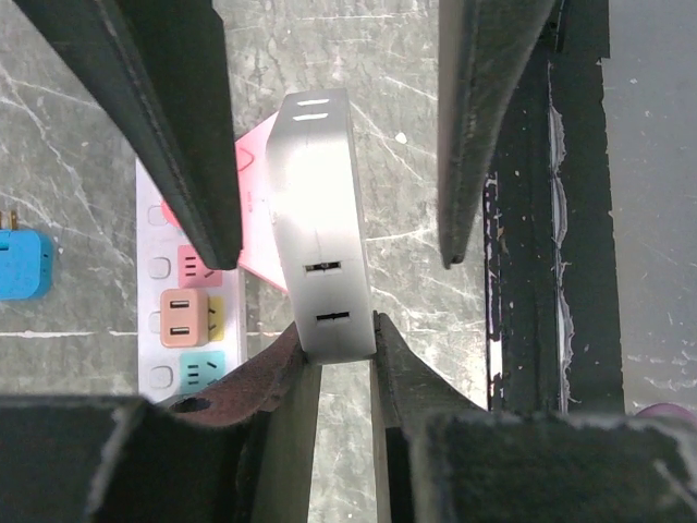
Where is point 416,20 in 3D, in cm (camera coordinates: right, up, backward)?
(6.3, 22.4, -43.3)

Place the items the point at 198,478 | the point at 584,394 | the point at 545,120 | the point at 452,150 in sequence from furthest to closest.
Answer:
the point at 545,120 > the point at 584,394 > the point at 452,150 > the point at 198,478

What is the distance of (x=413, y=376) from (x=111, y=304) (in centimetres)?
37.2

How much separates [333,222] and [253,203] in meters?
0.269

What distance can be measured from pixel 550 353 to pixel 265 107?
1.085ft

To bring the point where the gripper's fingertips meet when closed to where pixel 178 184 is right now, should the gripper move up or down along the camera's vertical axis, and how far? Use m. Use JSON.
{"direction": "up", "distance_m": 0.034}

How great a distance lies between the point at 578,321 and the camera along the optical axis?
401 millimetres

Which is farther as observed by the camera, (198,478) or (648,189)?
(648,189)

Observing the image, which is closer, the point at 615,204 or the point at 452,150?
the point at 452,150

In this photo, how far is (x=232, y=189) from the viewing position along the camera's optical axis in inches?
4.55

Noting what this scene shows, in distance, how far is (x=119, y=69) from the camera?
78mm

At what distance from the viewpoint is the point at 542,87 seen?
424mm

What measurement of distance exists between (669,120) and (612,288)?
17.0 cm

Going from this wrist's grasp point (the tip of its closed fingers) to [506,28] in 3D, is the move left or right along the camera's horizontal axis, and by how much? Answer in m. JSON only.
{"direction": "right", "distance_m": 0.024}

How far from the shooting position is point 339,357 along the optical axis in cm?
10.2

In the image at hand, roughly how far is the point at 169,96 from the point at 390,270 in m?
0.329

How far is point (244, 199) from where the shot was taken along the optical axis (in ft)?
1.152

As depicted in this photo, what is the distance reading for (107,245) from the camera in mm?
404

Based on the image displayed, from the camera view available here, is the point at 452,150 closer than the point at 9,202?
Yes

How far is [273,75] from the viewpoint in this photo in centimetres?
42.4

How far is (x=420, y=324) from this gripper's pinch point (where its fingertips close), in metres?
0.263

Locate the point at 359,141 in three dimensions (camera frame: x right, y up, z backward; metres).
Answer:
(0.011, 0.107, -0.419)

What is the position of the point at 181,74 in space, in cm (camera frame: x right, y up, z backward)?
(-3.2, 3.6, -9.2)

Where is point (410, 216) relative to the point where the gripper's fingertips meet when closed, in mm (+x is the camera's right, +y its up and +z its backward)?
(54, 58, -263)

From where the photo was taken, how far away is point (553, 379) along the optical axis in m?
0.397

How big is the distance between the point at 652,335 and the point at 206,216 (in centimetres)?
43.1

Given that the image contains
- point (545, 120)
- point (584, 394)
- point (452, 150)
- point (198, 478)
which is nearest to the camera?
point (198, 478)
